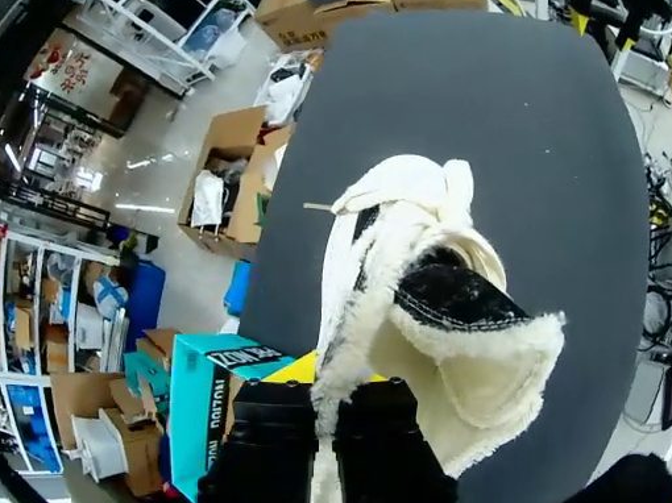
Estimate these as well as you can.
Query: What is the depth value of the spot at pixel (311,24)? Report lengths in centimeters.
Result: The depth is 122.5 centimeters.
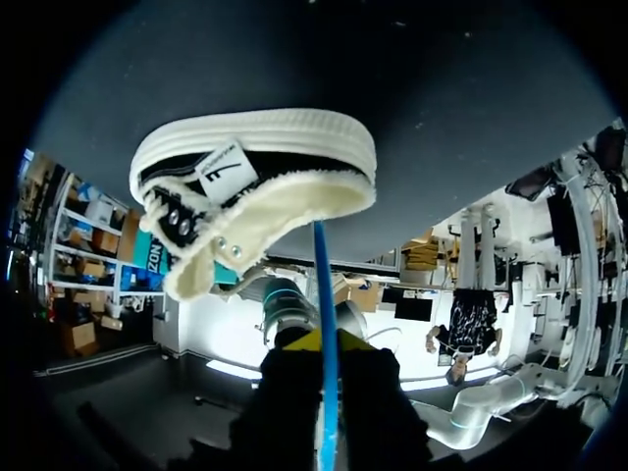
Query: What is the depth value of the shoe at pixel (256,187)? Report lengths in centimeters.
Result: The depth is 11.0 centimeters.
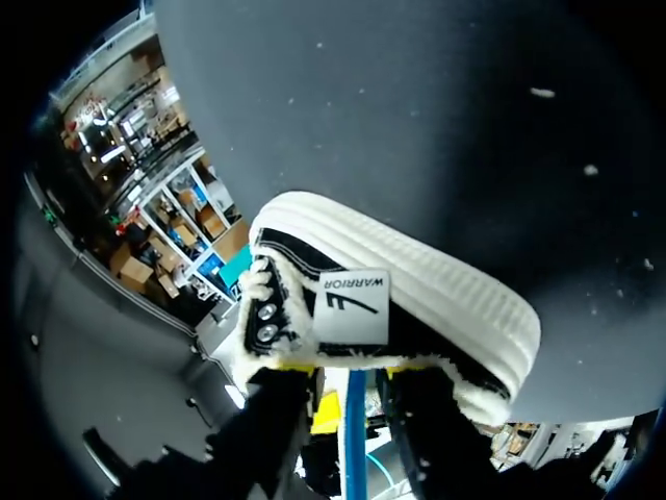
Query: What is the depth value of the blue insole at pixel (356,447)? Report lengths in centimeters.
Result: The depth is 7.1 centimeters.
